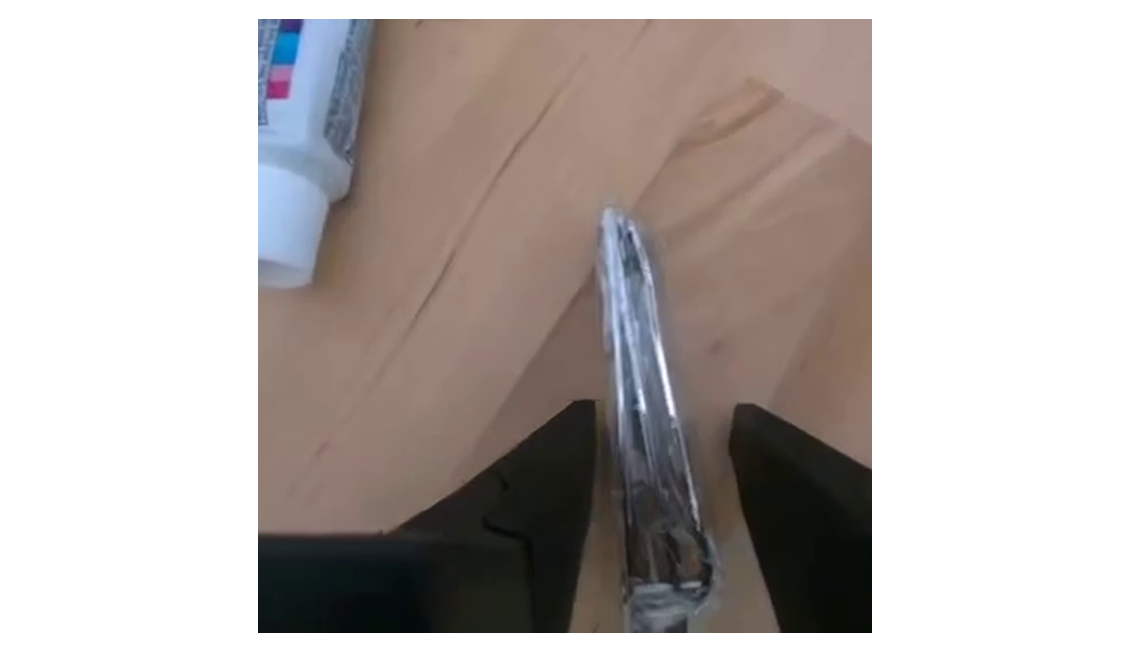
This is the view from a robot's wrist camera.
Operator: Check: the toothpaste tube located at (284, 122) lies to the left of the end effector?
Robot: yep
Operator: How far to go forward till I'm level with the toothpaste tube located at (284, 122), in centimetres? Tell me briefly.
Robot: About 0.6 cm along the axis.
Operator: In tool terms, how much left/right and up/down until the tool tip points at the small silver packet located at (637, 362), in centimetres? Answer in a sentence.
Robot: Go 0.8 cm left and 1.6 cm up.
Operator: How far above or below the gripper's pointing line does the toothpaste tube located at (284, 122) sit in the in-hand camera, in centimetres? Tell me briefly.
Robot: 5.6 cm up in the tool frame.
